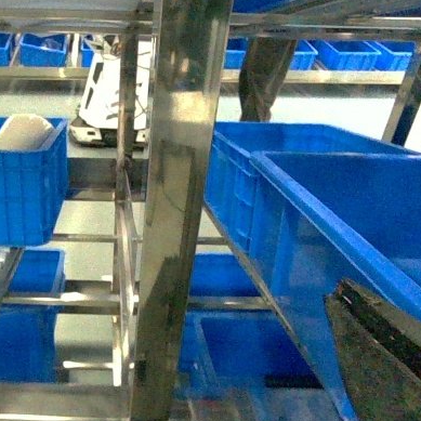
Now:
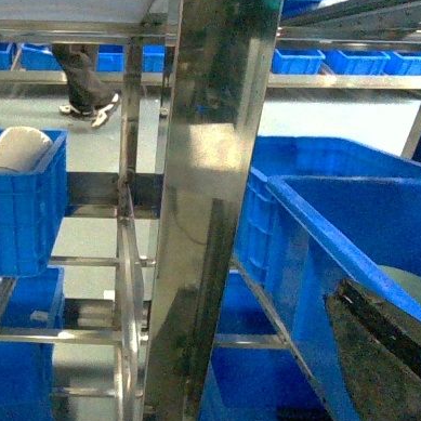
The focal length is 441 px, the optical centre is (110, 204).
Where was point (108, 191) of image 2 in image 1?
[106, 175]
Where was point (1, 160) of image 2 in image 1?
[8, 142]
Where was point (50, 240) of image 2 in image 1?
[53, 217]
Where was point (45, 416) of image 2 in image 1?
[49, 381]
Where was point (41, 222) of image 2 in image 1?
[46, 197]
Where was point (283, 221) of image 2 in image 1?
[266, 194]
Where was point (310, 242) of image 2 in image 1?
[286, 207]
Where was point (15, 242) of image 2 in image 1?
[22, 215]
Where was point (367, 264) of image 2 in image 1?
[329, 215]
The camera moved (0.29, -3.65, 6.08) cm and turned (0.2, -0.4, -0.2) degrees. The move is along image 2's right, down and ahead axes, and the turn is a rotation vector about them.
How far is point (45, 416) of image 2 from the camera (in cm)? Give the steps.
In image 1: (49, 381)
Lens distortion: small
With the camera's turn undone = (49, 381) rotated by (-0.2, 0.4, 0.2) degrees = (51, 382)
Shift in y = 382 - 416 = -34 px
Pixels from centre = 382 - 204 = 178 px
Depth = (focal length * move down - pixels from centre * move ahead) / shift = (441 * (-3.65) - 178 * 6.08) / (-34) = (-1609.65 - 1082.24) / (-34) = -2691.89 / (-34) = 79.2 cm
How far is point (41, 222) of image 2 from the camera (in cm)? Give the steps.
In image 1: (46, 197)
Lens distortion: small
With the camera's turn undone = (46, 197) rotated by (-0.2, 0.4, 0.2) degrees = (49, 198)
Shift in y = 198 - 222 = -24 px
Pixels from centre = 198 - 204 = -6 px
Depth = (focal length * move down - pixels from centre * move ahead) / shift = (441 * (-3.65) - (-6) * 6.08) / (-24) = (-1609.65 - (-36.48)) / (-24) = -1573.17 / (-24) = 65.5 cm
